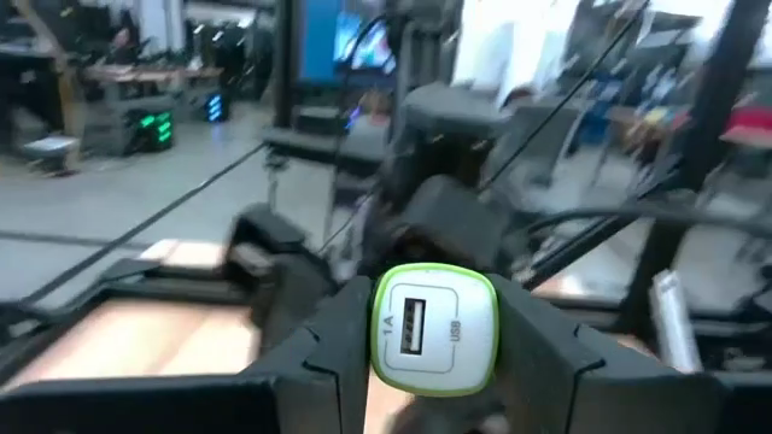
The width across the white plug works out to 0.028 m.
